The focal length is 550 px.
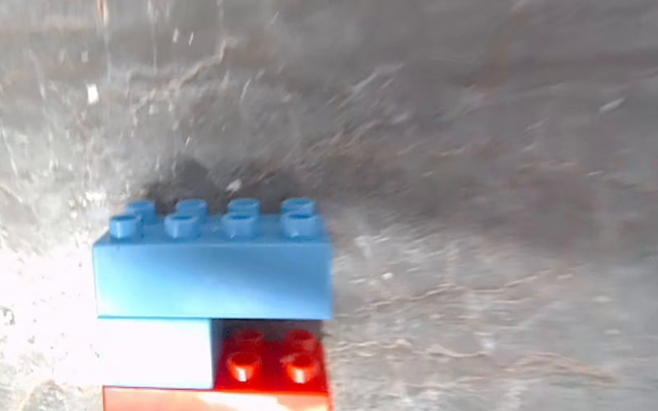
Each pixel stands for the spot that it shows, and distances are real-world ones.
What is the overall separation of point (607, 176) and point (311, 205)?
0.086 meters

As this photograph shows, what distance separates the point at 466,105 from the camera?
0.563 feet

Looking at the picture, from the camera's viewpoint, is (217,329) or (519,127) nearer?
(217,329)

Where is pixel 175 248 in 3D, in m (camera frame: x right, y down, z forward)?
(-0.041, 0.010, 0.141)

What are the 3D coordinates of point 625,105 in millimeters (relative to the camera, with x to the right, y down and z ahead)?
(81, -27, 175)

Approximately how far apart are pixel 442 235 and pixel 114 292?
0.099m

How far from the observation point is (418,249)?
178mm

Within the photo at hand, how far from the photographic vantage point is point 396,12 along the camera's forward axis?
16.5cm

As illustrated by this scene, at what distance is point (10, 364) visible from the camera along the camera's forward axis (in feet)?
0.572

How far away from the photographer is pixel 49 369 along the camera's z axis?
176 millimetres

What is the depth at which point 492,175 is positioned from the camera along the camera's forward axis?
176 mm

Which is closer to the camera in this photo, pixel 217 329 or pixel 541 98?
pixel 217 329

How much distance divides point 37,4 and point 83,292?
0.088 meters

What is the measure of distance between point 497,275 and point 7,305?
160mm

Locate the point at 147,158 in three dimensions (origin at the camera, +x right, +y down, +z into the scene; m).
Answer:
(-0.058, -0.014, 0.166)

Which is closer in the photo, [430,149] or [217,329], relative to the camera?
[217,329]

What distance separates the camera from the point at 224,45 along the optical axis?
0.162m

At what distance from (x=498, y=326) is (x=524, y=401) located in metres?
0.025

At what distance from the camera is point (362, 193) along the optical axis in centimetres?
17.4

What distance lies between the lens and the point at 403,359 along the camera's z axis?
18.4 centimetres

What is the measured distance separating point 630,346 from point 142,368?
0.477ft
